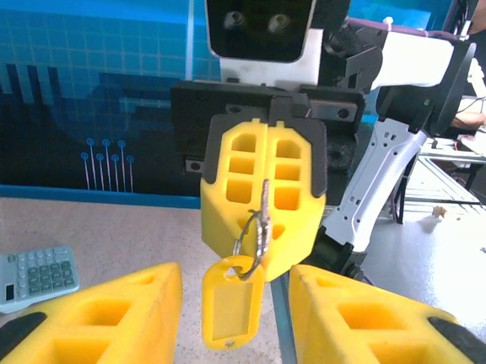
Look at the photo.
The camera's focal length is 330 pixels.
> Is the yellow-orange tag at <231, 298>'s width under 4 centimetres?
Yes
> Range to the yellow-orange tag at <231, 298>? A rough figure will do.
That's 11 centimetres.
